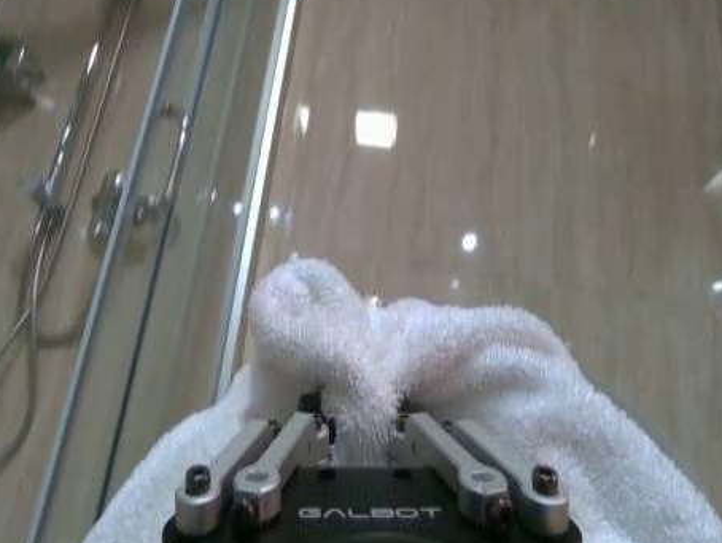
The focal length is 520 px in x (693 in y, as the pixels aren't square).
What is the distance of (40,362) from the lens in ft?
3.582

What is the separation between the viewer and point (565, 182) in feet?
4.119

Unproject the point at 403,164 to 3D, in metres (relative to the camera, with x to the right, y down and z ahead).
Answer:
(0.100, -0.197, 1.265)

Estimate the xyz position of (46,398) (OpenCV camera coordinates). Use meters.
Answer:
(-0.675, 0.205, 1.068)

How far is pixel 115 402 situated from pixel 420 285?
683 mm

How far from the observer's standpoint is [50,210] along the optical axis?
116.4 cm

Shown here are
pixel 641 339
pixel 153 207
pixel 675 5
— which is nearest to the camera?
pixel 153 207

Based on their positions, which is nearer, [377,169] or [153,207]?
[153,207]

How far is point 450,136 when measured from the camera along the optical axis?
1292 millimetres

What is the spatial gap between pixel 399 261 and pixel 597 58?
0.676 m

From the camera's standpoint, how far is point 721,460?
1059 mm

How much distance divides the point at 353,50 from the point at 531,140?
48.7 cm

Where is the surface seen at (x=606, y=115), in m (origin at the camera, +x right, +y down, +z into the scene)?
(0.608, -0.293, 1.311)

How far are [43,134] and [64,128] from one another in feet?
0.188

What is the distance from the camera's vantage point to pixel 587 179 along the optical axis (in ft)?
4.134

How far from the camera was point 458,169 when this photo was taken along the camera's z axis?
49.72 inches

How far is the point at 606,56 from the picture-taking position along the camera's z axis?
135.7cm

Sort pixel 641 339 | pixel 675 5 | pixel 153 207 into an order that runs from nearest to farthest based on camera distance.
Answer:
pixel 153 207
pixel 641 339
pixel 675 5

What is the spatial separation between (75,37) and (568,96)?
4.347 ft

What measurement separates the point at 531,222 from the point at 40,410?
1.133 meters

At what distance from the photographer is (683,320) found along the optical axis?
1152 millimetres

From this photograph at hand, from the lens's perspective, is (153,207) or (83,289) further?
(83,289)
